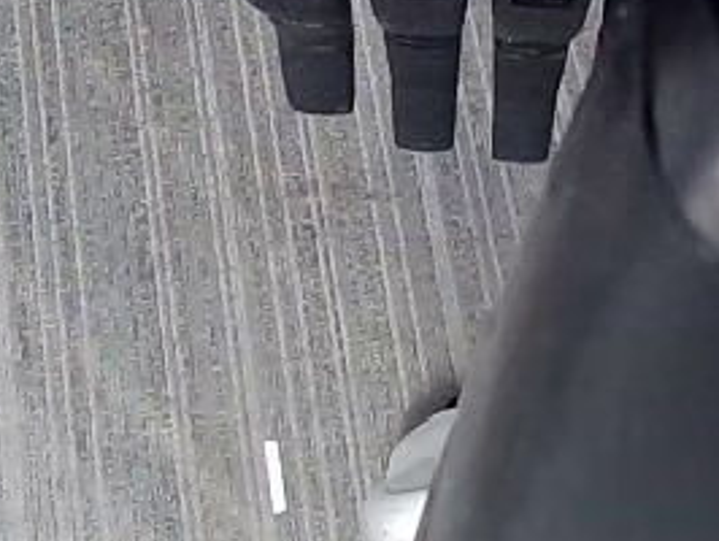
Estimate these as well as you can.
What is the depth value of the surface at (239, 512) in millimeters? approximately 675 millimetres
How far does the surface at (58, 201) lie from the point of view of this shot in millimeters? approximately 731 millimetres
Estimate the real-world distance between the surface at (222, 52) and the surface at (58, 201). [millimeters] approximately 175 millimetres
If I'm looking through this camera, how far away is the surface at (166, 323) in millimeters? approximately 705 millimetres
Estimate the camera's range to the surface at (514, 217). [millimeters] approximately 670 millimetres
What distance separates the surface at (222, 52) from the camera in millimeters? approximately 729 millimetres
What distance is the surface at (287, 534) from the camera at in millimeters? approximately 667 millimetres
